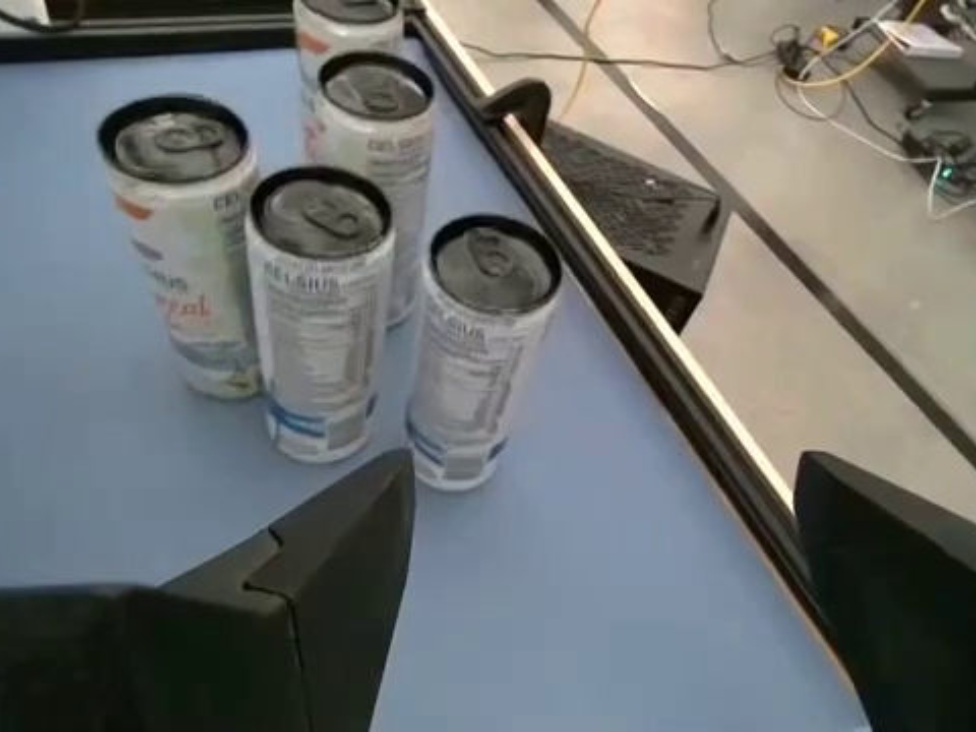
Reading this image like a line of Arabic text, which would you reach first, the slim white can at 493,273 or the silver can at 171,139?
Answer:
The slim white can.
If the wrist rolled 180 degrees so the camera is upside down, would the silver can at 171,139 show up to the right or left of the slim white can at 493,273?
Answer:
Right.
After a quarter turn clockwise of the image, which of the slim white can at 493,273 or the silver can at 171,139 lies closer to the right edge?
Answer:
The silver can.
